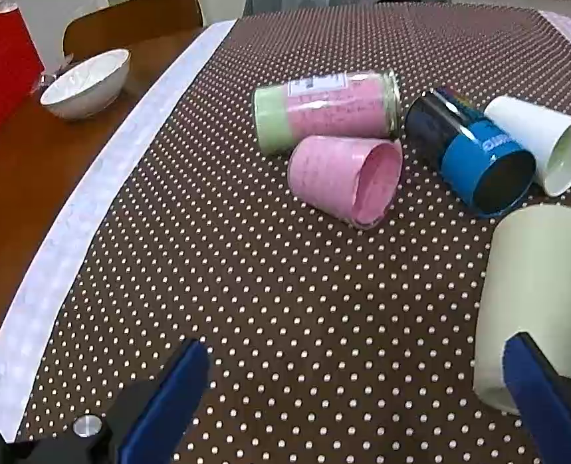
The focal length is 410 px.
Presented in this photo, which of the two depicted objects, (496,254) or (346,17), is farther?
(346,17)

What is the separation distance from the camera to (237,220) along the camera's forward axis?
348 millimetres

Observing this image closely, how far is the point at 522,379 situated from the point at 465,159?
0.709ft

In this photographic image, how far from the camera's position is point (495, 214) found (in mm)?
293

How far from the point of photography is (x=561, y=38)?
0.503 m

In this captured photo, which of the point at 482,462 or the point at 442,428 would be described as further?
the point at 442,428

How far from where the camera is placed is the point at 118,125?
530mm

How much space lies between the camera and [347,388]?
0.229m

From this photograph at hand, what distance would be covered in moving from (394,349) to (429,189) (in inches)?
5.96

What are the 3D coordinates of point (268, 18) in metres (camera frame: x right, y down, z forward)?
(-0.046, -0.416, 0.726)

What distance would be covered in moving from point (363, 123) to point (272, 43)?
0.352 metres

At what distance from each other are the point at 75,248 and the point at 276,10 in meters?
0.813

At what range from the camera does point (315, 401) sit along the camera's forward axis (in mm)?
228

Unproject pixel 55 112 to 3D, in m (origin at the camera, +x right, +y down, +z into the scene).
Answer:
(-0.374, -0.184, 0.560)

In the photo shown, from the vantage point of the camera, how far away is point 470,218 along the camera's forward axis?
29.8cm

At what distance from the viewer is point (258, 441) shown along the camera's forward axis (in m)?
0.219

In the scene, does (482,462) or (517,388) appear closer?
(517,388)

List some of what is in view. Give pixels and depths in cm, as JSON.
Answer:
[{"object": "white cup", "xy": [547, 141], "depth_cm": 26.1}, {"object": "labelled jar", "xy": [328, 108], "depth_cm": 34.7}, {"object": "blue can", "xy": [484, 164], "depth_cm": 25.9}, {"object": "pink cup", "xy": [347, 177], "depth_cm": 28.2}]
